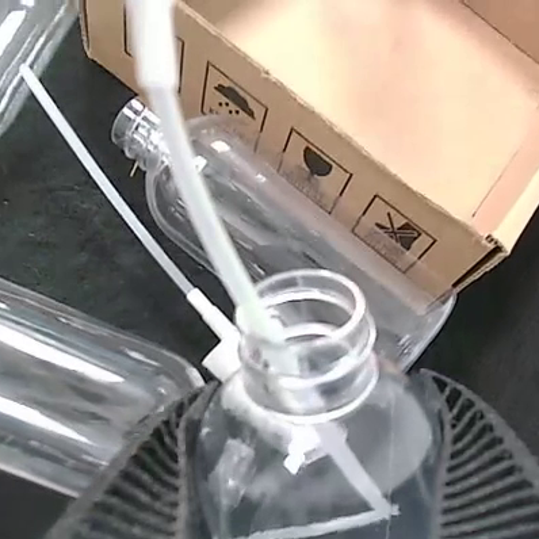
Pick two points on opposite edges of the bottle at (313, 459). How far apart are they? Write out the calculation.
Actual size: about 4.5 cm
Opposite edges: (197, 459), (435, 459)
Size in pixels = 435 - 197 = 238 px
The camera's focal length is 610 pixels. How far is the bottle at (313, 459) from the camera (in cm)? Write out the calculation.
Depth = focal length * actual size / size in pixels = 610 * 4.5 / 238 = 11.5 cm
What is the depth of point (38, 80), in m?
0.206
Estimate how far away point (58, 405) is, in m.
0.168
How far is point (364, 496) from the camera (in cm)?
11.0
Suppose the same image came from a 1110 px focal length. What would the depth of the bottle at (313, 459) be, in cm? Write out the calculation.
Depth = focal length * actual size / size in pixels = 1110 * 4.5 / 238 = 21.0 cm
